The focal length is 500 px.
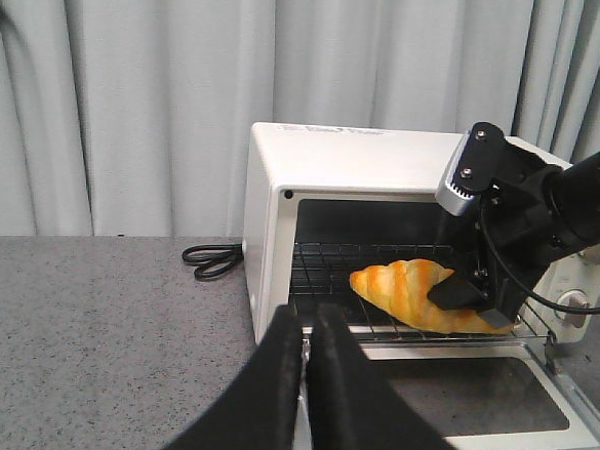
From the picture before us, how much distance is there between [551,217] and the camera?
338mm

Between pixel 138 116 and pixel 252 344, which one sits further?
pixel 138 116

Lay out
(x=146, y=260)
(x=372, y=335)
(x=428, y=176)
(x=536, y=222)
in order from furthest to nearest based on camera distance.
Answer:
(x=146, y=260), (x=372, y=335), (x=428, y=176), (x=536, y=222)

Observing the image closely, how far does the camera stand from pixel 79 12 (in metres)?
0.60

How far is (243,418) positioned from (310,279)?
0.53 m

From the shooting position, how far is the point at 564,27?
73.6cm

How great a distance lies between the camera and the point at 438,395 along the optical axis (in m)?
0.50

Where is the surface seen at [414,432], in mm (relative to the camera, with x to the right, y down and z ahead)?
(15, 27, 68)

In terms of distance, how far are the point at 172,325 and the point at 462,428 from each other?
30.9 cm

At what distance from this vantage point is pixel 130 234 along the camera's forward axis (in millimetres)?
730

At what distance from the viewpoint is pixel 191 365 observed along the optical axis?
511 mm

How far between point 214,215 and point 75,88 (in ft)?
0.82

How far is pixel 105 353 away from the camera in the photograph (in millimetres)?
516

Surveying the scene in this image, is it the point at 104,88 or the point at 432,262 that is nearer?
the point at 432,262

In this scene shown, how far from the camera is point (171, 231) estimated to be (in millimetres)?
744

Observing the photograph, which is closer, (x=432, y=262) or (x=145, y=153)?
(x=432, y=262)

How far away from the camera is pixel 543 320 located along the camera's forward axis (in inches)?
20.84

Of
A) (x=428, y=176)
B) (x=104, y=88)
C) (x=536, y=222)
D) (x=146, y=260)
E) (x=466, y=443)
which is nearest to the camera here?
(x=536, y=222)

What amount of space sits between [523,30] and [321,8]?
1.017 ft

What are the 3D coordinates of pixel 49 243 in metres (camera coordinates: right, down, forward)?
(-0.334, 0.024, 0.689)

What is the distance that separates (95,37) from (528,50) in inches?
23.99

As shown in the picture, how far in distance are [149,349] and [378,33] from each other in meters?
0.50

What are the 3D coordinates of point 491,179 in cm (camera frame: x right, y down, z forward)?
(13.0, -3.1, 34.0)
